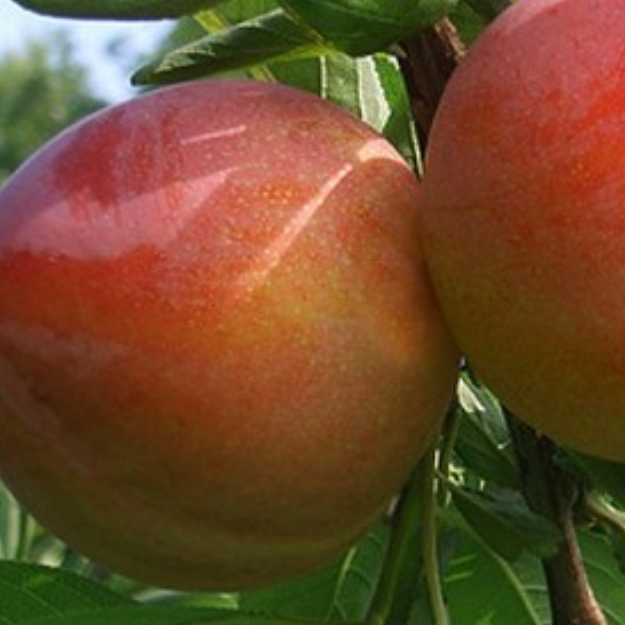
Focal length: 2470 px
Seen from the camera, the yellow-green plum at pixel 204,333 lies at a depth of 25.4 centimetres.
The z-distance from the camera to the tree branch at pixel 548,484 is 30.3 centimetres.
